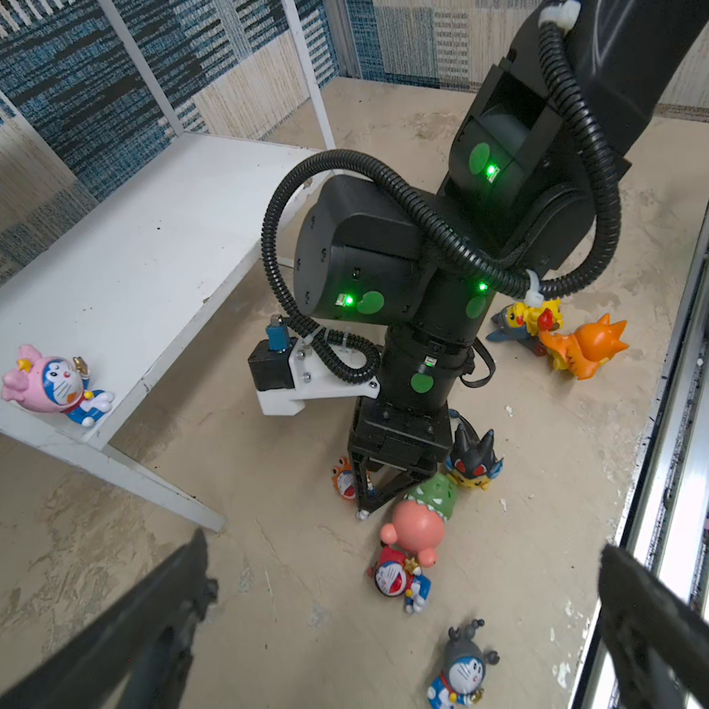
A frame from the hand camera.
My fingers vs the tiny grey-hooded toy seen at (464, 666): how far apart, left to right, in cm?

Just about 4.1 centimetres to the right.

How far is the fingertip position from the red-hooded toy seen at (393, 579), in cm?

The gap is 22.6 centimetres.

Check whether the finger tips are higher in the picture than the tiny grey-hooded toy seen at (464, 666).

Yes.

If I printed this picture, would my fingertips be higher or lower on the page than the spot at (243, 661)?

In the picture, the fingertips appear higher than the spot at (243, 661).

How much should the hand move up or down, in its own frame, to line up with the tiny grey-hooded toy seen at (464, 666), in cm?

The up/down offset of the tiny grey-hooded toy seen at (464, 666) from the tool axis, in the gripper's frame, is 20.2 centimetres down.

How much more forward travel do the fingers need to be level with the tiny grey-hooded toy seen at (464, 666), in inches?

The tiny grey-hooded toy seen at (464, 666) is 3.1 inches ahead.

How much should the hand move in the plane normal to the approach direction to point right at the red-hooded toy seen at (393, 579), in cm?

The in-plane displacement from the gripper axis to the red-hooded toy seen at (393, 579) amounts to 0.6 centimetres to the left and 18.8 centimetres down.

